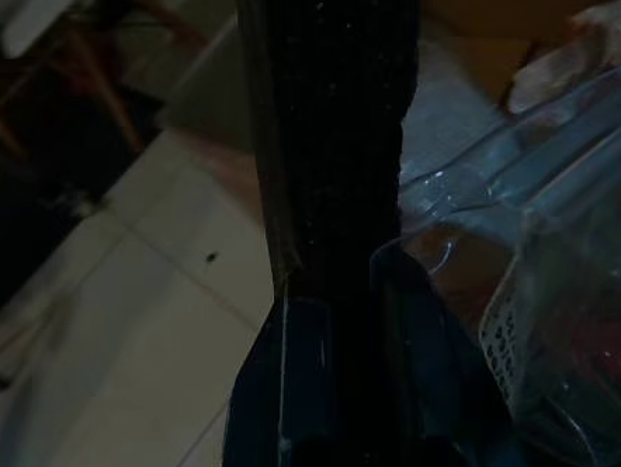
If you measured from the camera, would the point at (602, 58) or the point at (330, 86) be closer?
The point at (330, 86)
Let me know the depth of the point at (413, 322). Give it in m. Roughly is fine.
Around 0.08 meters
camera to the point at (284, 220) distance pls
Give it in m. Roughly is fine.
Around 0.09 meters
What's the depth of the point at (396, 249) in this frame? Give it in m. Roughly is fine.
Around 0.09 meters
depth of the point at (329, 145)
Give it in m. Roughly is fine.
Around 0.08 meters
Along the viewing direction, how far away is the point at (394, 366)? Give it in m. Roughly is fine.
Around 0.08 meters
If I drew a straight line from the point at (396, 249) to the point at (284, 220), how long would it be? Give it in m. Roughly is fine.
Around 0.02 meters
